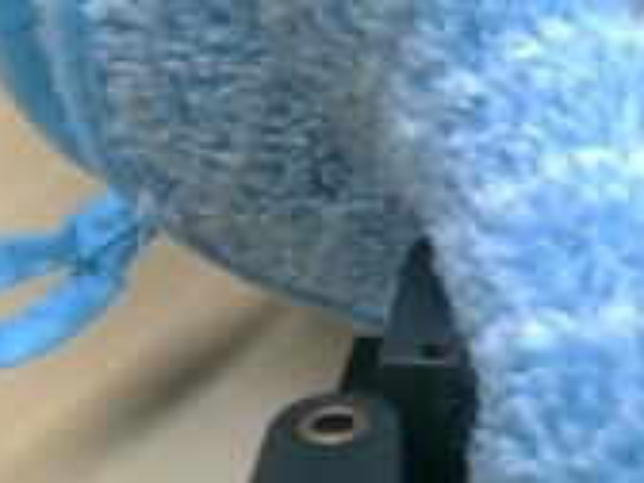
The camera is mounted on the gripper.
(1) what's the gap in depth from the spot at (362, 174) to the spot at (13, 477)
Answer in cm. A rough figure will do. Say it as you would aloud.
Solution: Eight centimetres.
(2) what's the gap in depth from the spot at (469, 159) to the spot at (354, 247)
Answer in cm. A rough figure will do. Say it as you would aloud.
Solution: Four centimetres.
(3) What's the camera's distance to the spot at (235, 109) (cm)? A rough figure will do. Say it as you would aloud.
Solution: Ten centimetres.
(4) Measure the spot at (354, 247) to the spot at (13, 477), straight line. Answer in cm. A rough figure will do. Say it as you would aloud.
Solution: Ten centimetres.
